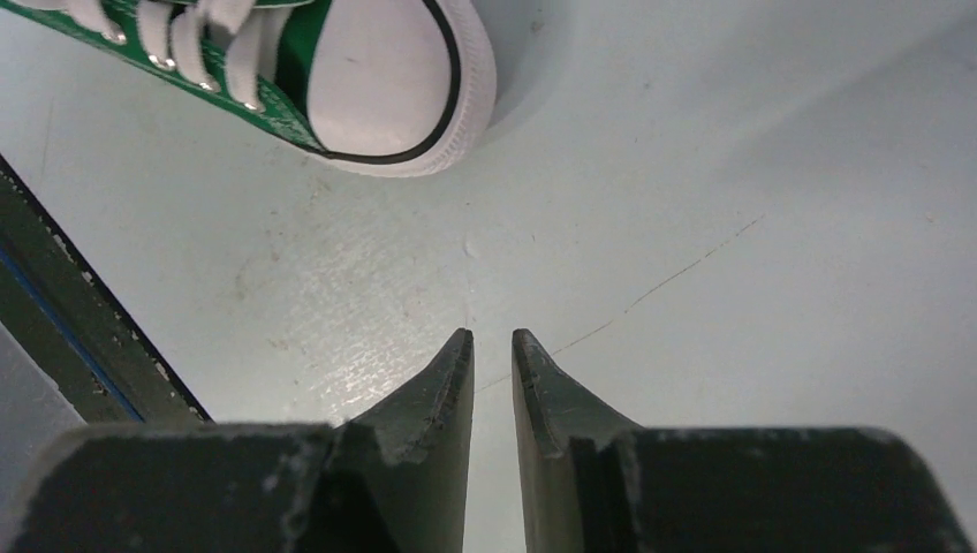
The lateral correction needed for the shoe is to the left.
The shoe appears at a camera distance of 0.170 meters.
